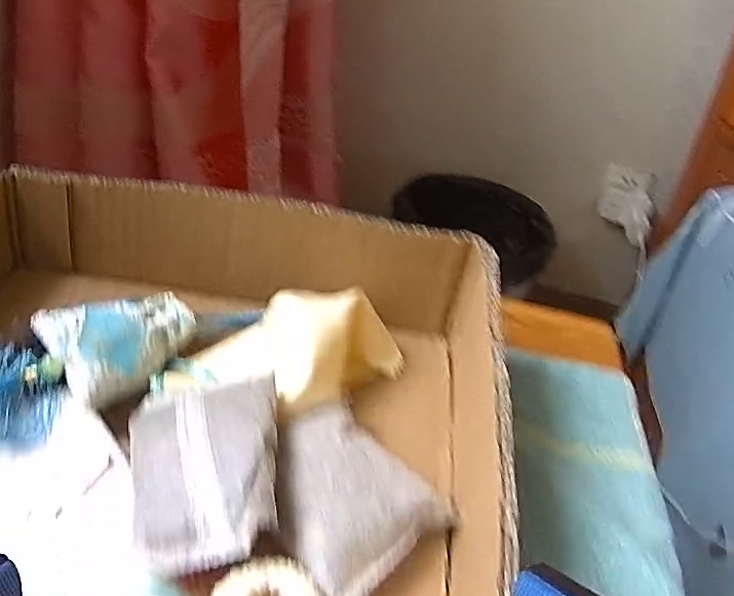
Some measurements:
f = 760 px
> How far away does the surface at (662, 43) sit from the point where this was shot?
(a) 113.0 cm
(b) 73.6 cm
(a) 113.0 cm
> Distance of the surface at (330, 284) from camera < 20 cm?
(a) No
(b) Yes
(a) No
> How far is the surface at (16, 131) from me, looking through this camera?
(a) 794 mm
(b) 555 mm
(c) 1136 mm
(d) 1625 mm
(a) 794 mm
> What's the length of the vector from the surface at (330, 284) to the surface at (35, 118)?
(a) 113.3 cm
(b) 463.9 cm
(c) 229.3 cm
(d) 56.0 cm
(d) 56.0 cm
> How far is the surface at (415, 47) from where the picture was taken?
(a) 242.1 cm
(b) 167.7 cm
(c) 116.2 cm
(c) 116.2 cm
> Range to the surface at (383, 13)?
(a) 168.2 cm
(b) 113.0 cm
(b) 113.0 cm
